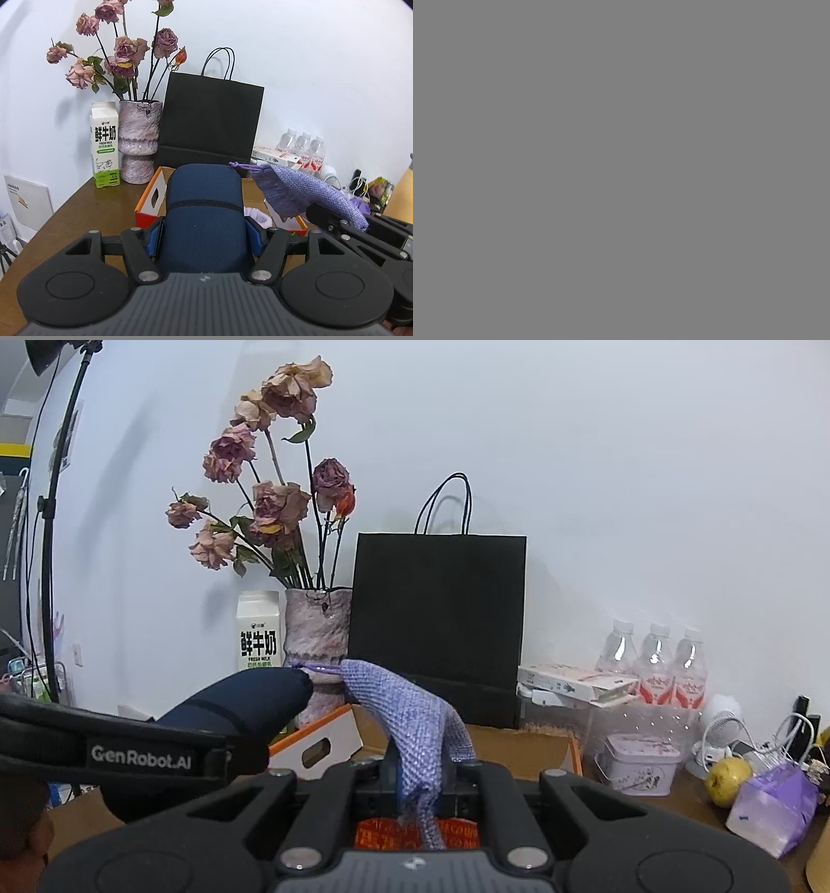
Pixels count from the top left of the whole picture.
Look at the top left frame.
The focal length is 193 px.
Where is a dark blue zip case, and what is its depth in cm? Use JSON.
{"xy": [205, 214], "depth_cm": 12.9}
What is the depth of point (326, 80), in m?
0.537
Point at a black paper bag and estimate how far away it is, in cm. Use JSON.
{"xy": [212, 121], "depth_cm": 49.0}
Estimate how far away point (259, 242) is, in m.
0.104
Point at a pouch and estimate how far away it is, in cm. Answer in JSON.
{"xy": [305, 191], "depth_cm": 16.0}
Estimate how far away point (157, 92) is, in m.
0.562
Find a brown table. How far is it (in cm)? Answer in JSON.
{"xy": [77, 206], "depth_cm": 38.6}
